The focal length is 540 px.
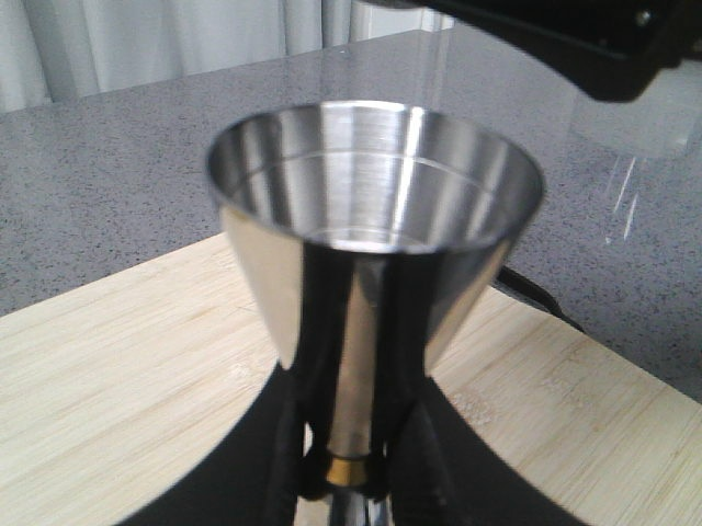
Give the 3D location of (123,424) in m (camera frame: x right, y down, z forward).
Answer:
(-0.094, 0.076, 0.226)

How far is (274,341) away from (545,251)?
324 millimetres

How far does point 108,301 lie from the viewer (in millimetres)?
286

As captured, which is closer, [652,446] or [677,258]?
[652,446]

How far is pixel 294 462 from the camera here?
0.076 metres

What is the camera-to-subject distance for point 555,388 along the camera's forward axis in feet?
0.824

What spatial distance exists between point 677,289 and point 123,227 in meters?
0.365

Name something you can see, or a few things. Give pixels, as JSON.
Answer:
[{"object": "thin gold band", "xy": [348, 471]}, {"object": "shiny steel hourglass-shaped double jigger", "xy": [373, 235]}]

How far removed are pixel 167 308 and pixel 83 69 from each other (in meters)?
0.392

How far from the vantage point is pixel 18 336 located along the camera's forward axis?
0.860ft

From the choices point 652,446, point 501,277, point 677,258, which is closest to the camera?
point 652,446

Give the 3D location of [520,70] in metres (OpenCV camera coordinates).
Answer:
(0.219, -0.221, 0.706)

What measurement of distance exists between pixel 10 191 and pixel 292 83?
1.059 feet

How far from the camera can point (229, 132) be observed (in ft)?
0.290

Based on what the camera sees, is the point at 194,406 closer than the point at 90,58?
Yes

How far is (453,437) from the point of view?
3.09 inches

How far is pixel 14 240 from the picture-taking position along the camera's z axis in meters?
0.354

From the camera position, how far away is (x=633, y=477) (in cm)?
21.7
